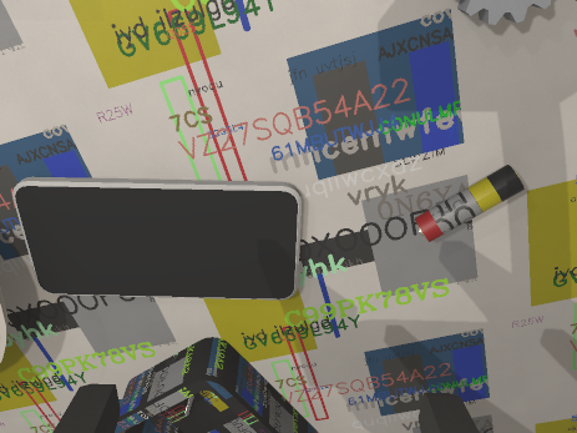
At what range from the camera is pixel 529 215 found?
0.861 feet

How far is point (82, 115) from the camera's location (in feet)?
0.770

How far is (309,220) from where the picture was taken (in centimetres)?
26.3

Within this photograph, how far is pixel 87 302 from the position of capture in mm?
287

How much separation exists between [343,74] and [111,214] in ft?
0.430

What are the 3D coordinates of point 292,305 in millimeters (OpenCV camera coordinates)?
(2, 51, 289)

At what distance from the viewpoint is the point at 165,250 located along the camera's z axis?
0.261m

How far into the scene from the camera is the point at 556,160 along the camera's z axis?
0.814 ft

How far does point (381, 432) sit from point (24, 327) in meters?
0.243

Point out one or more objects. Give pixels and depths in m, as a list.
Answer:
- battery [469, 202]: 0.244 m
- phone [162, 237]: 0.257 m

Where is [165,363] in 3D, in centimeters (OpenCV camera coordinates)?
(-7.7, 9.1, 30.5)

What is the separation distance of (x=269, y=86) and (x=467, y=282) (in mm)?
153

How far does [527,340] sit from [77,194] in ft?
0.876

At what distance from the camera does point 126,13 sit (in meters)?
0.214

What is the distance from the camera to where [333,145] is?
0.243 metres
